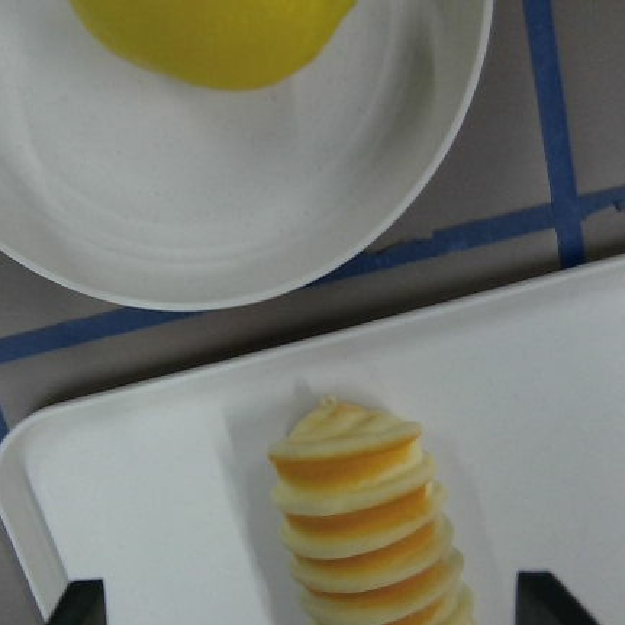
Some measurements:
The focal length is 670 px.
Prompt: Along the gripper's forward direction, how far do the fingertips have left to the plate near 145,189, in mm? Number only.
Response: 99

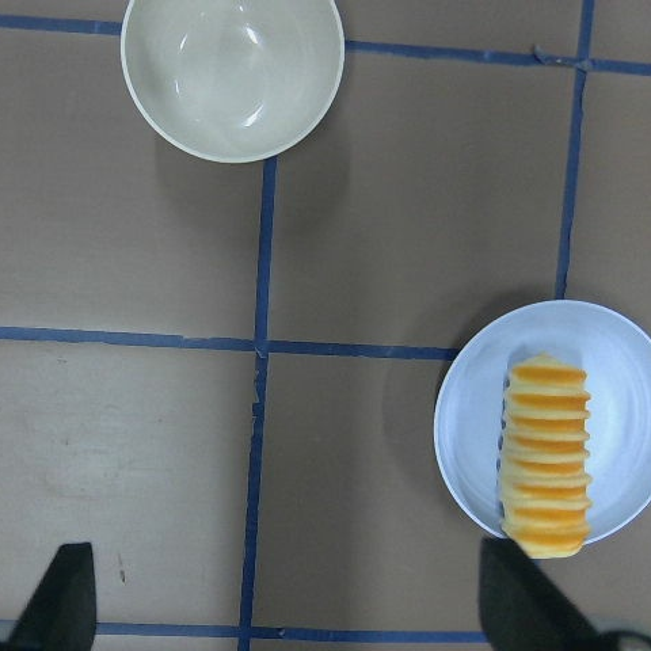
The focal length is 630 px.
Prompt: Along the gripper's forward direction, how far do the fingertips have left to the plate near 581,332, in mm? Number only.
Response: 356

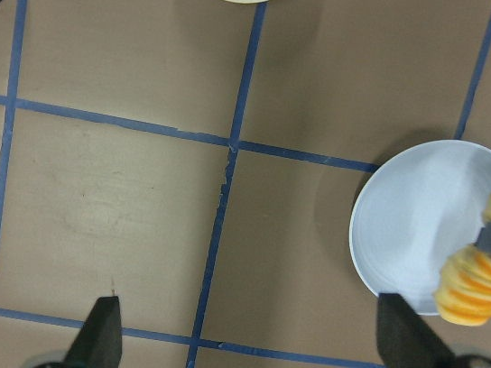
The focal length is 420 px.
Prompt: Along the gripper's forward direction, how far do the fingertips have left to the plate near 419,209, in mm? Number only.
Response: 313

